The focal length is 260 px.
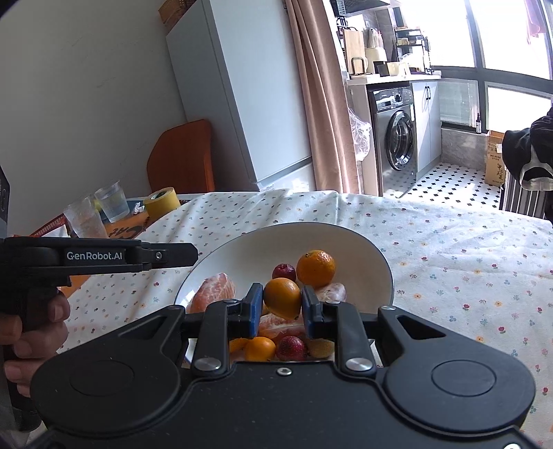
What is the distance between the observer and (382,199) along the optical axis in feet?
1.302

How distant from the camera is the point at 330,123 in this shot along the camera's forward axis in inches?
43.13

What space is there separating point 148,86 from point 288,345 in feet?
4.620

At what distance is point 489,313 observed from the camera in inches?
6.88

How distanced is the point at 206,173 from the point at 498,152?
2.180m

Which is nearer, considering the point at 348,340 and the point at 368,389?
the point at 368,389

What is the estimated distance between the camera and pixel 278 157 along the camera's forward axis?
107.5 cm

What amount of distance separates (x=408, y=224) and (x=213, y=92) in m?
0.949

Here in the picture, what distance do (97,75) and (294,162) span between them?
1129 millimetres

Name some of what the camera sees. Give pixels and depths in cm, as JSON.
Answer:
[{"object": "orange", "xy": [282, 298], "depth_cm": 12.3}, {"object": "bowl", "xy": [363, 248], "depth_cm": 25.0}]

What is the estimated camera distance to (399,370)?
5.1 centimetres

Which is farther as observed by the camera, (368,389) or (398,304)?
(398,304)

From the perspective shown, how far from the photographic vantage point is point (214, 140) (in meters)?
1.101

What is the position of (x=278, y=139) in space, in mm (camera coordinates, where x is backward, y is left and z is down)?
(-1046, 23, -377)

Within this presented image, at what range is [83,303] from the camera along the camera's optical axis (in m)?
0.311

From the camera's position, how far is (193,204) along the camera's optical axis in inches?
20.65

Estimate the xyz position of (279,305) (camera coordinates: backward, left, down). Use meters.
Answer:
(-0.122, 0.002, 0.038)

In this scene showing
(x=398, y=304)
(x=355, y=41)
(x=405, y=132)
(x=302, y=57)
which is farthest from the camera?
(x=405, y=132)
